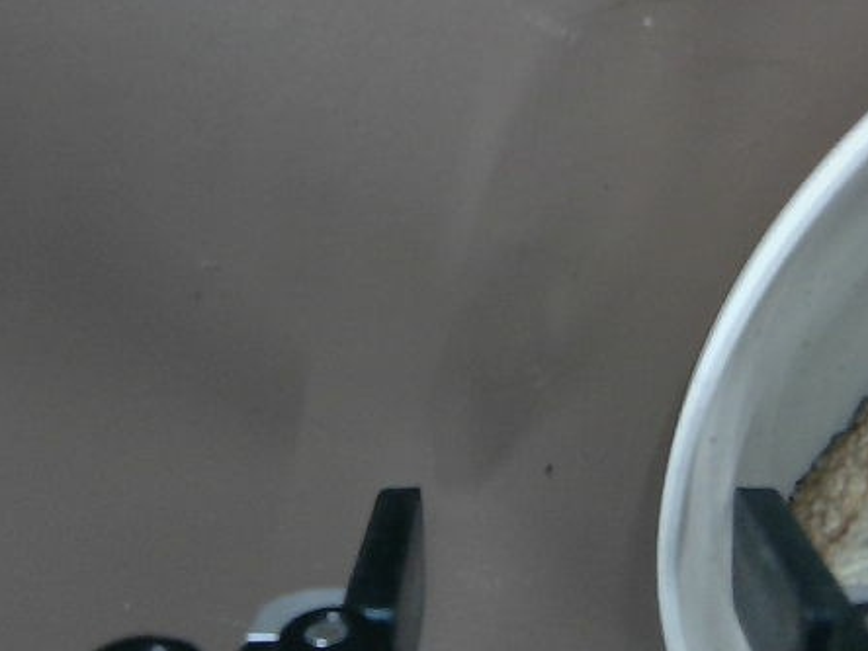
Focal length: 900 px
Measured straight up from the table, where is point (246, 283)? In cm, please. ~0 cm
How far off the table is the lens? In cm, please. ~15 cm
